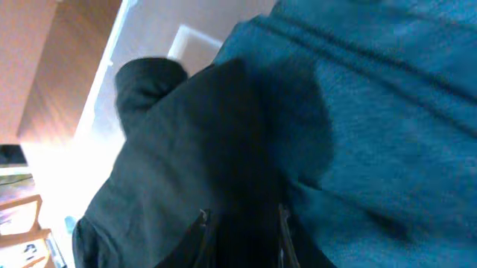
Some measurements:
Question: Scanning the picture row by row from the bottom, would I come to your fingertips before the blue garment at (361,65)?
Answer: yes

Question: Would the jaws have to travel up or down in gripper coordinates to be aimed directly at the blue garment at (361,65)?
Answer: up

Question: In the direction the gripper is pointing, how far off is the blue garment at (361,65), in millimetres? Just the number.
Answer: 45

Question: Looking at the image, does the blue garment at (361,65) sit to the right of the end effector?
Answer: yes

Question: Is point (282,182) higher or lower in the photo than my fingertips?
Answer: higher

